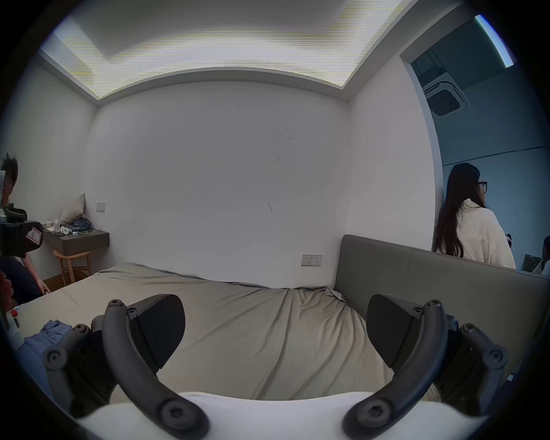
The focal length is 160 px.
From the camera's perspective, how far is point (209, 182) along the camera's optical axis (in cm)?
120.1

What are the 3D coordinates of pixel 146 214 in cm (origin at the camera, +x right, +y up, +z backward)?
(-112.2, 5.2, -114.0)

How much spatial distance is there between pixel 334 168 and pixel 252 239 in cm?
91.9

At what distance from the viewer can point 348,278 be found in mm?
1112

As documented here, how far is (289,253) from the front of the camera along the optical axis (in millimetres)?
1297

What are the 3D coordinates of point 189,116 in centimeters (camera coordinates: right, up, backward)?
(-77.3, 94.0, -114.5)

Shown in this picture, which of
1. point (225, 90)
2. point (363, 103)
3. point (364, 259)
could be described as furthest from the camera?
point (225, 90)

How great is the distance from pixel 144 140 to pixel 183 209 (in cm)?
83.6

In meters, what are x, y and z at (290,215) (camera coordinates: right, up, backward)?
(0.123, 0.038, -1.287)

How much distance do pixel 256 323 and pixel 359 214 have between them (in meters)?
1.074

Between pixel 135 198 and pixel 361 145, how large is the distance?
2055 millimetres

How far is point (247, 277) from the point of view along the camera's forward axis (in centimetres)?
126.4

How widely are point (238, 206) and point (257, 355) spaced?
99.7 centimetres

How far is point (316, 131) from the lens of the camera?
50.63 inches

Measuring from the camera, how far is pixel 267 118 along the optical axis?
48.53 inches

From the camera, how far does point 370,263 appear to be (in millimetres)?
883

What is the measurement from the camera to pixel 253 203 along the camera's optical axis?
1250mm

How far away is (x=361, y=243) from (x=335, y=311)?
50.1cm

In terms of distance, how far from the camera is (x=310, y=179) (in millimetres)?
1295

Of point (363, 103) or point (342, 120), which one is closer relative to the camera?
point (363, 103)

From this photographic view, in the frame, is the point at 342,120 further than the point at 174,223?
Yes

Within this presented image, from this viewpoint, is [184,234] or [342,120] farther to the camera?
[342,120]

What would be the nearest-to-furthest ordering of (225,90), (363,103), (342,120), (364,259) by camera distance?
(364,259)
(363,103)
(225,90)
(342,120)
